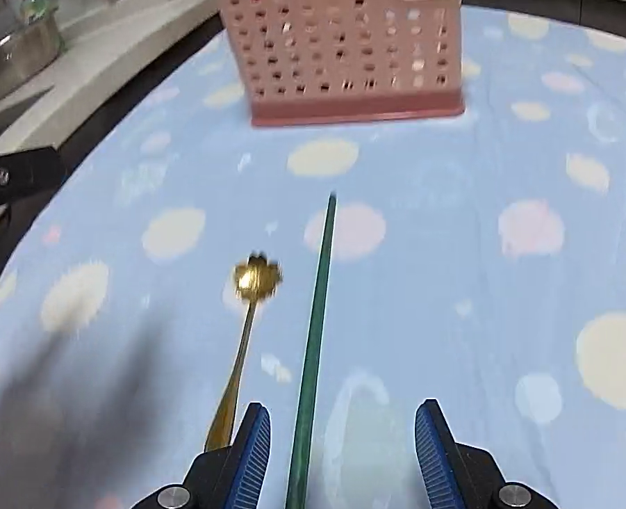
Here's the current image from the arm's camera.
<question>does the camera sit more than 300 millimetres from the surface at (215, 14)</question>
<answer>yes</answer>
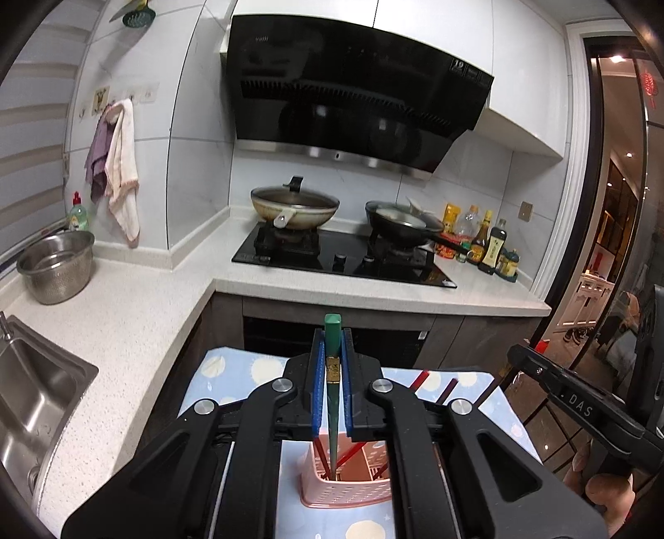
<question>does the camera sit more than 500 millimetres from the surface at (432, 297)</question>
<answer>yes</answer>
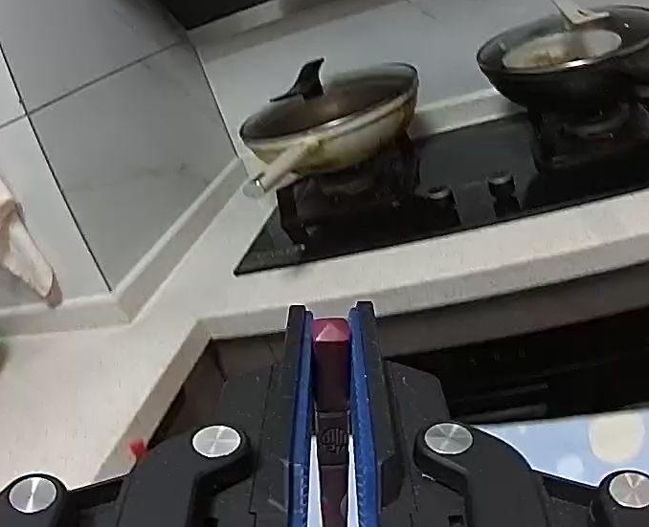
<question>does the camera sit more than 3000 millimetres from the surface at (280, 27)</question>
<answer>no</answer>
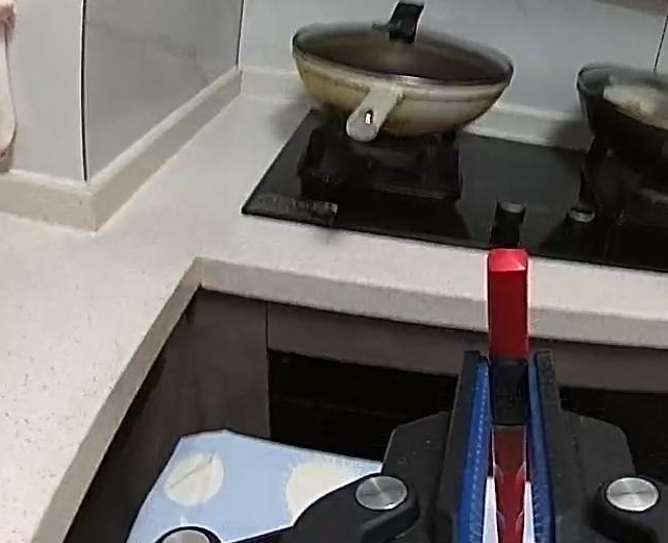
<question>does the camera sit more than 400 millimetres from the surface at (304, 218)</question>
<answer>yes</answer>
